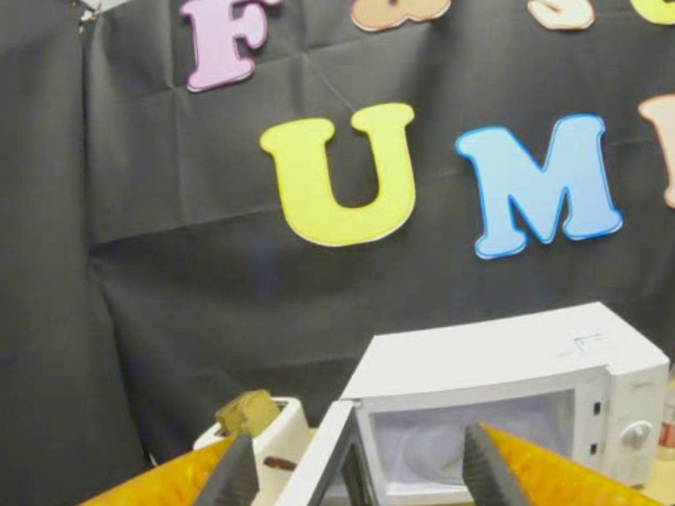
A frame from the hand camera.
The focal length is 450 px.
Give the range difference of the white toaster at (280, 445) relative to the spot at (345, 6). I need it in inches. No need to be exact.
Approximately -13 in.
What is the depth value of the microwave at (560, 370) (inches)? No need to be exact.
20 in.
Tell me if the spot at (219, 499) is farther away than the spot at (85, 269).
No
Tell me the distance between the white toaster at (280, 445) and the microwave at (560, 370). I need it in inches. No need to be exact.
Roughly 18 in.
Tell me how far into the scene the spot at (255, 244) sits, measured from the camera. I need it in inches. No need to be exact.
Approximately 39 in.
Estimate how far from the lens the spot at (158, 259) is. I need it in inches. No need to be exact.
That's 40 in.
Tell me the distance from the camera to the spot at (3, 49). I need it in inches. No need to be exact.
Close to 32 in.
